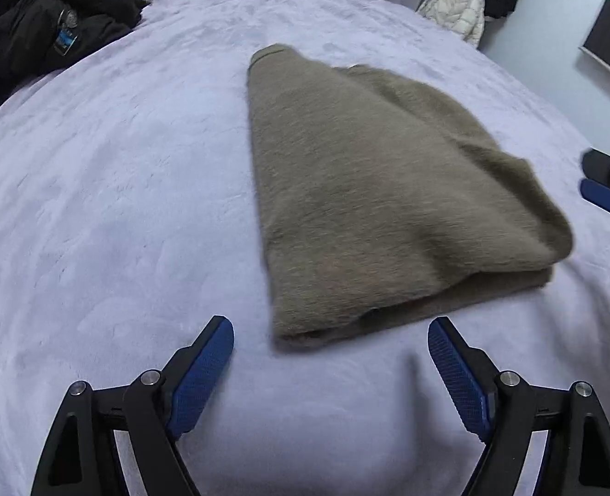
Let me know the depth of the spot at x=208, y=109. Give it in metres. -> ~0.219 m
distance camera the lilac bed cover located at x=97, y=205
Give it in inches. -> ~5.9 in
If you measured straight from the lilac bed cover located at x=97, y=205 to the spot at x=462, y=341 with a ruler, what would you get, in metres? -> ~0.211 m
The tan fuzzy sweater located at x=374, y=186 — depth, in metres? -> ~0.127 m
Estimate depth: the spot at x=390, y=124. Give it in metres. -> ~0.155 m
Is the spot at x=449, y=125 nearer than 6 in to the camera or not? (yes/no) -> No
